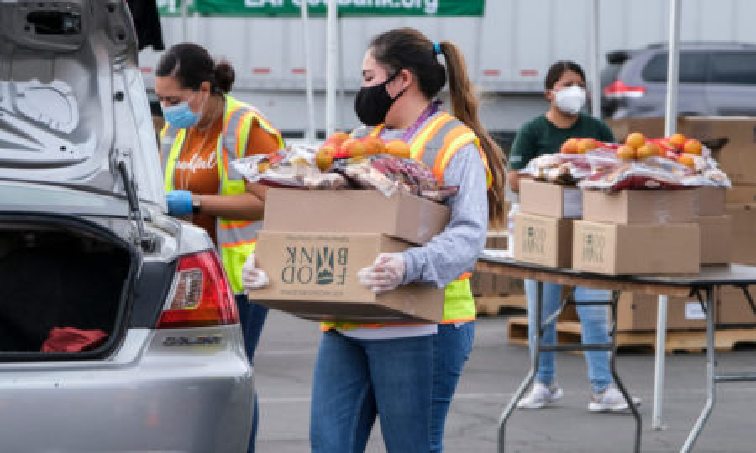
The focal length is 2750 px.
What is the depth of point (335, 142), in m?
7.85
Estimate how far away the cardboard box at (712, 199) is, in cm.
1206.0
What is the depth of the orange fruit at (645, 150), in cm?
1119.7
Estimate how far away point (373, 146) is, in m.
7.57
